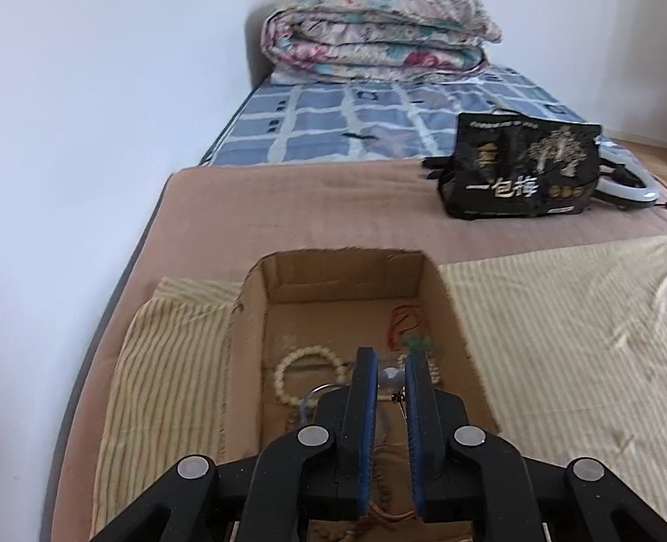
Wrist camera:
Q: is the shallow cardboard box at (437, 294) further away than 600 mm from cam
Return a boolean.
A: false
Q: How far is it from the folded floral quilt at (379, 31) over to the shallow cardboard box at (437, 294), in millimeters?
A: 998
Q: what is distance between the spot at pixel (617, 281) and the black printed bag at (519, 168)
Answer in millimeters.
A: 201
